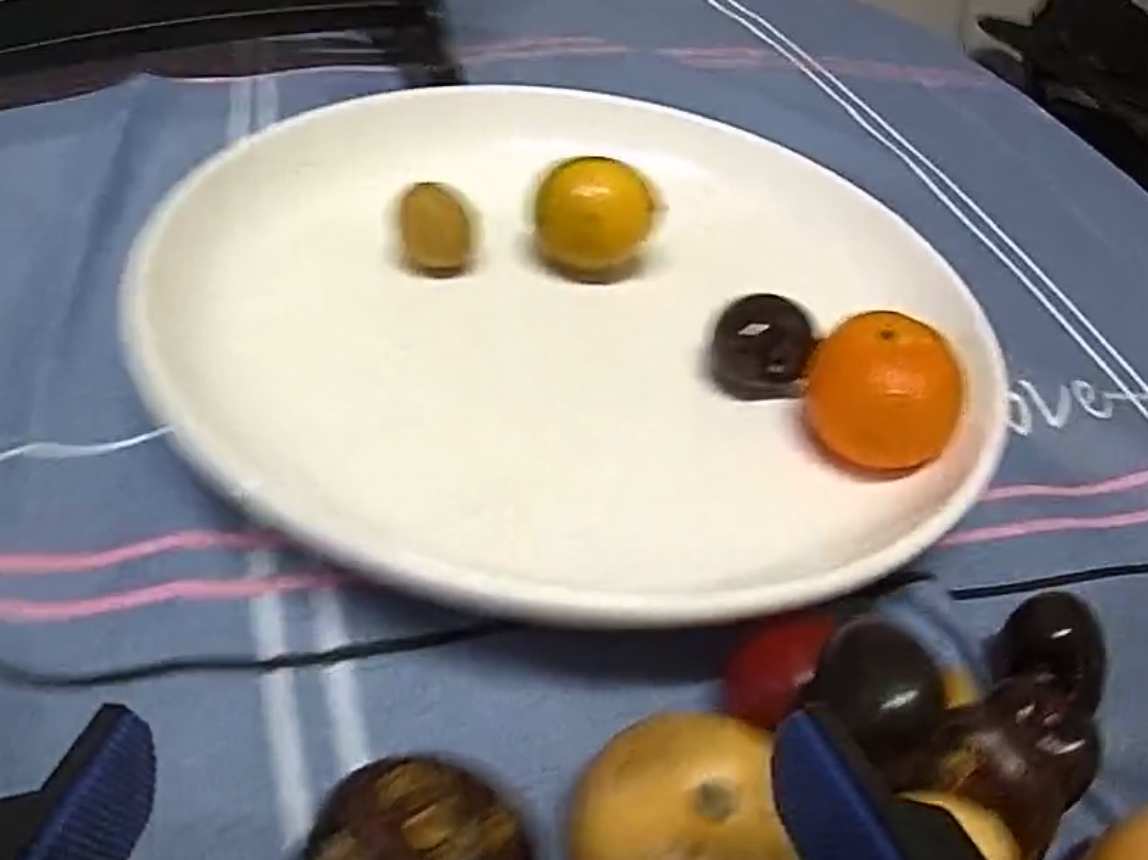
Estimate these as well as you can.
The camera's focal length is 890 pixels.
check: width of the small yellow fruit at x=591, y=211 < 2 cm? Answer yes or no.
No
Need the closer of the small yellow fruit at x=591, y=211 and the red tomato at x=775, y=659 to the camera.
Closer: the red tomato
